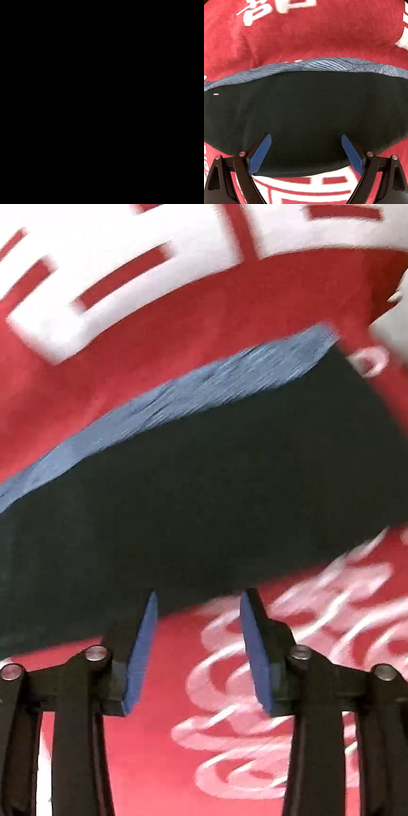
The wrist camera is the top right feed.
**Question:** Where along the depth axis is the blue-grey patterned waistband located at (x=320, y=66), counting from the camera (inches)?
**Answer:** 8.6 inches

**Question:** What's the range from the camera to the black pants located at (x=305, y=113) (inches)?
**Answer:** 6.9 inches

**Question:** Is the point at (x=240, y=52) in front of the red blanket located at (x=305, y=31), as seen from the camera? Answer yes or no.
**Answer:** no

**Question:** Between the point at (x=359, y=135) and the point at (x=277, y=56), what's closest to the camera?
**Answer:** the point at (x=359, y=135)

